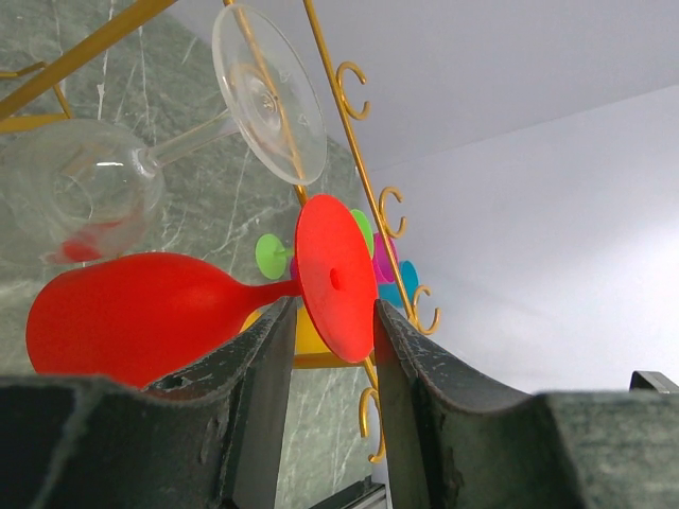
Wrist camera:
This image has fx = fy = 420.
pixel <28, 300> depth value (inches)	14.7
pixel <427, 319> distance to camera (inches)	34.9
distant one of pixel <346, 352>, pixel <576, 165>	pixel <576, 165>
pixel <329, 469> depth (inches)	28.2
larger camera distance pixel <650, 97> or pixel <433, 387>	pixel <650, 97>
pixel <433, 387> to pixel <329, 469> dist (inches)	28.8
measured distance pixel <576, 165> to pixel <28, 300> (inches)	34.2
